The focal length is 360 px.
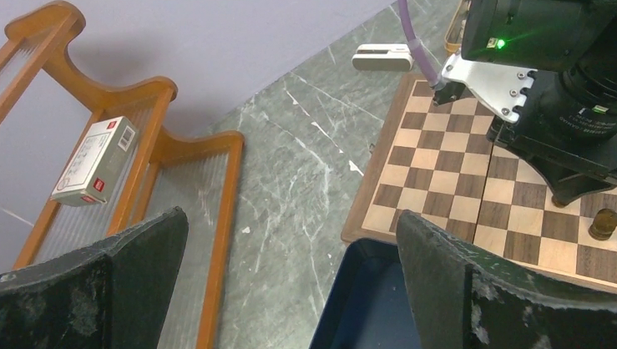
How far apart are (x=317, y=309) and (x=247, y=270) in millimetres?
115

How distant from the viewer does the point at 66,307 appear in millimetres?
74

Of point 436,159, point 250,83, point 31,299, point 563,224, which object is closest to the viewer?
point 31,299

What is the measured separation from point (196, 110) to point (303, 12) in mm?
267

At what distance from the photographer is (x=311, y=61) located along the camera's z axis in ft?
2.30

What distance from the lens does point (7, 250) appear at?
60.9cm

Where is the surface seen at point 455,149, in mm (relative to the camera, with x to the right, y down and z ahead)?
(182, -32, 446)

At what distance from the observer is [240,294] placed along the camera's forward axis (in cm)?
46.5

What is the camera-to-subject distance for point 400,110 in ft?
1.69

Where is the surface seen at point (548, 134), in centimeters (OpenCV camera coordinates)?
(18.1, -3.0, 27.0)

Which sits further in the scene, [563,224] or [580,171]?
[563,224]

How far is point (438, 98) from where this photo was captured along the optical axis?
1.023 ft

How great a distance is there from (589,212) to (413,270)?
33.1 cm

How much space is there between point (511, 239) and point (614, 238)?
8.4cm

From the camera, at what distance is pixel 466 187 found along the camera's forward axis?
0.41 m

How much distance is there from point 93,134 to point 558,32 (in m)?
0.48

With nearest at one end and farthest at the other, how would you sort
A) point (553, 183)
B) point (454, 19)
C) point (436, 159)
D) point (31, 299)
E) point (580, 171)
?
point (31, 299) < point (580, 171) < point (553, 183) < point (436, 159) < point (454, 19)

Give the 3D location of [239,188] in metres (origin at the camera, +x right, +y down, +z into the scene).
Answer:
(-0.110, 0.022, 0.573)

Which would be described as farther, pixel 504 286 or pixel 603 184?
pixel 603 184

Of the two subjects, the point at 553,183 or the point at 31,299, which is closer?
the point at 31,299

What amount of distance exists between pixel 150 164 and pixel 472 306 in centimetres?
65.8

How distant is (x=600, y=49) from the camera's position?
207 millimetres

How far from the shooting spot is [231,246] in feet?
1.69
